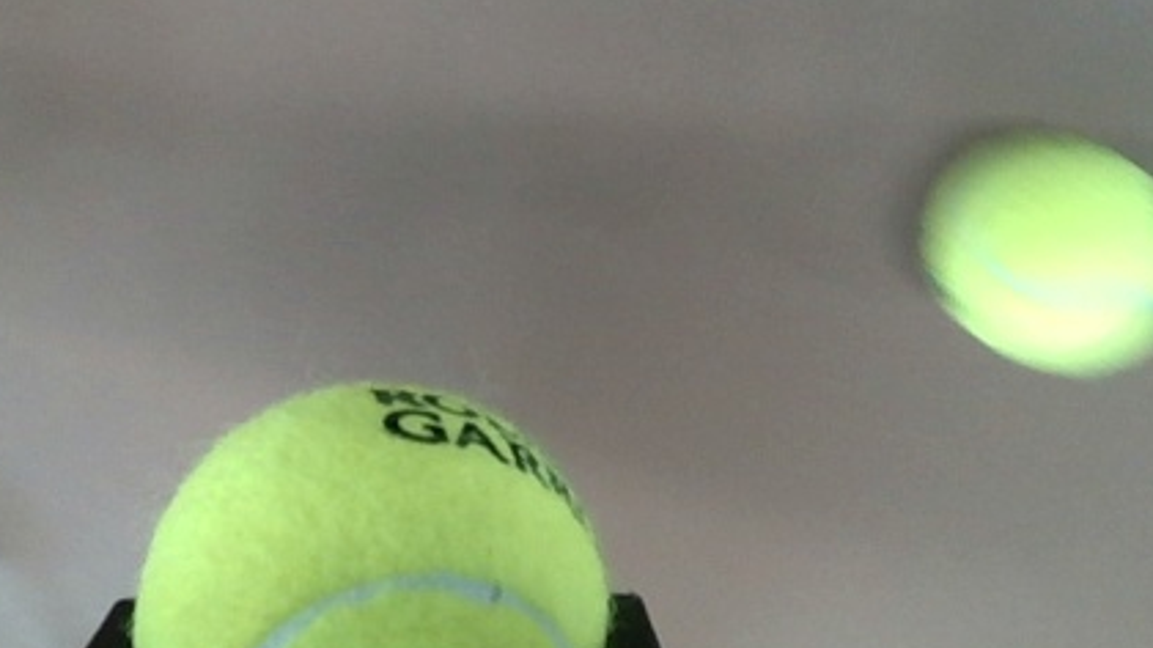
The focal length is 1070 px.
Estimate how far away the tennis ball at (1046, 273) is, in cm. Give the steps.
True span: about 6.5 cm
Edges: (995, 350), (1123, 158)
Apparent span = sqrt((1123 - 995)^2 + (350 - 158)^2) = 231 px
Depth = focal length * true span / apparent span = 1070 * 6.5 / 231 = 30.1 cm
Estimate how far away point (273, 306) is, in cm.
50.7
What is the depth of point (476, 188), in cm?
43.6
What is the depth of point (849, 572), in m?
0.431
